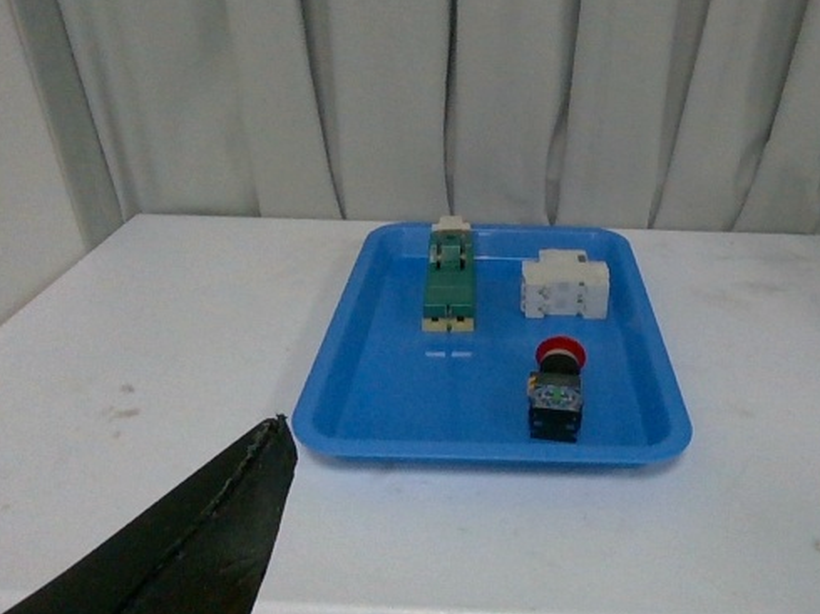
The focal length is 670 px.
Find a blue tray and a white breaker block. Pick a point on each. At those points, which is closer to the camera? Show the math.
Blue tray: pixel (395, 392), depth ≈ 50.5 cm
White breaker block: pixel (566, 283), depth ≈ 57.7 cm
Compare the depths: 50.5 < 57.7
Closer to the camera: blue tray
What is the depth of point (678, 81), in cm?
65.6
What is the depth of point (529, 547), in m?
0.39
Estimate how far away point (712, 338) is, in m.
0.57
